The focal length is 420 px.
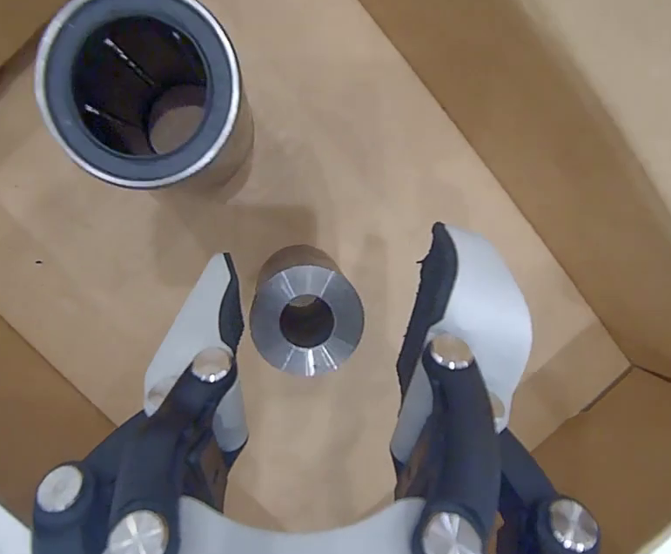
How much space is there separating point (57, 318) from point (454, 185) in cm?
17.8

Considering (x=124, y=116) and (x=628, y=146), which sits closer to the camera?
(x=628, y=146)

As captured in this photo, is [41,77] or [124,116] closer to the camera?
[41,77]

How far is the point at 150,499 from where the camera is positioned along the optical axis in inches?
2.48

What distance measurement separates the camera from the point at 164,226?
168 millimetres

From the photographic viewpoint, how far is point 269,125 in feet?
0.540

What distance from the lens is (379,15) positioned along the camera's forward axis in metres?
0.153

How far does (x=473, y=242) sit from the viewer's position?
10.4cm

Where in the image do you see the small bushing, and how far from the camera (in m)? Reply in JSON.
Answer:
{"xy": [305, 325], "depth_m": 0.138}

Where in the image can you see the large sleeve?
[138, 80]

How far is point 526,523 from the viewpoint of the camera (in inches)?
2.81

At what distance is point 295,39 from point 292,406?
0.155 metres

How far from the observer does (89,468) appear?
7.3 cm

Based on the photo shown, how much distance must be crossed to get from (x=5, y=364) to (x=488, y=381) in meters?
0.173

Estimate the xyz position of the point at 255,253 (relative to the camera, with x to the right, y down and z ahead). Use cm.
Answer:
(-3.5, -1.0, 17.5)

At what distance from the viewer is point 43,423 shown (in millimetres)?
151

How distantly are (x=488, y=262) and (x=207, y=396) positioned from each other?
6.9 cm

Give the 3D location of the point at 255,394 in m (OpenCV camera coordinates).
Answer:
(-0.037, 0.053, 0.187)

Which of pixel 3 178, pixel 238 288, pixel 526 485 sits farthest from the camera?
pixel 3 178
